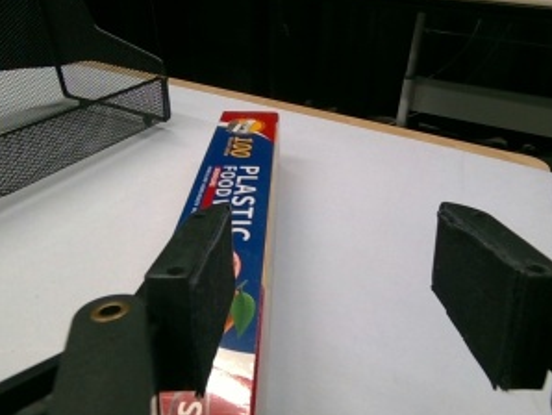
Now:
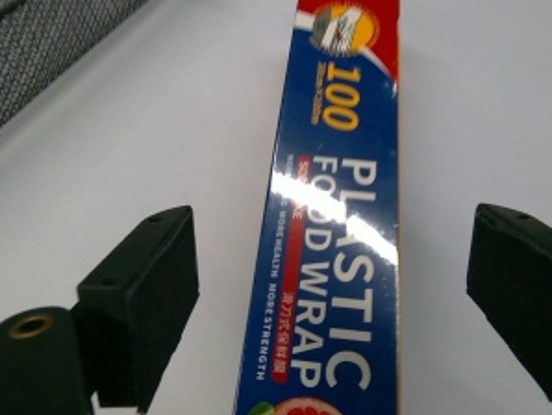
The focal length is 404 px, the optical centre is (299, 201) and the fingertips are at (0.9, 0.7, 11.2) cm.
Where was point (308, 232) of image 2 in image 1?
[218, 190]
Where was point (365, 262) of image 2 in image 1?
[250, 199]
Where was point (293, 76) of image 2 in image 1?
[214, 141]
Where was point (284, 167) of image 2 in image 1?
[205, 170]
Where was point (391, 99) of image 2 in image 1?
[270, 148]
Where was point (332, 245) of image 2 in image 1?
[231, 194]
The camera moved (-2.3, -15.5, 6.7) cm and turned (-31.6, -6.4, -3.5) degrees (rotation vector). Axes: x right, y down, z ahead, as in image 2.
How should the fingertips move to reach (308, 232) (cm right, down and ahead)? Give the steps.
In image 1: (218, 190)
Lens distortion: small
Corrected for the turn = (218, 190) rotated by (31.6, 6.4, 3.5) degrees = (263, -65)
Disparity in y = -65 - 232 = -297 px
Pixels from centre = -65 - 201 = -266 px
Depth = (focal length * move down - pixels from centre * move ahead) / disparity = (404 * (-15.5) - (-266) * 6.7) / (-297) = (-6262 - (-1782.2)) / (-297) = -4479.8 / (-297) = 15.1 cm
Right of the camera = (x - centre x) * depth / focal length = (308 - 299) * 15.1 / 404 = 0.3 cm
Down from the camera = (y - centre y) * depth / focal length = (232 - 201) * 15.1 / 404 = 1.2 cm
Offset = (right, down, depth) - fingertips = (0.3, 1.2, 15.1) - (0.9, 0.7, 11.2) = (-0.6, 0.5, 3.9) cm
Is that point where the fingertips would close? no
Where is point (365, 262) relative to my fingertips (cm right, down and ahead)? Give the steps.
In image 1: (250, 199)
Lens distortion: small
Corrected for the turn = (250, 199) rotated by (31.6, 6.4, 3.5) degrees = (300, -52)
Disparity in y = -52 - 262 = -314 px
Pixels from centre = -52 - 201 = -253 px
Depth = (focal length * move down - pixels from centre * move ahead) / disparity = (404 * (-15.5) - (-253) * 6.7) / (-314) = (-6262 - (-1695.1)) / (-314) = -4566.9 / (-314) = 14.5 cm
Right of the camera = (x - centre x) * depth / focal length = (365 - 299) * 14.5 / 404 = 2.4 cm
Down from the camera = (y - centre y) * depth / focal length = (262 - 201) * 14.5 / 404 = 2.2 cm
Offset = (right, down, depth) - fingertips = (2.4, 2.2, 14.5) - (0.9, 0.7, 11.2) = (1.5, 1.5, 3.3) cm
Is that point where the fingertips would close? no
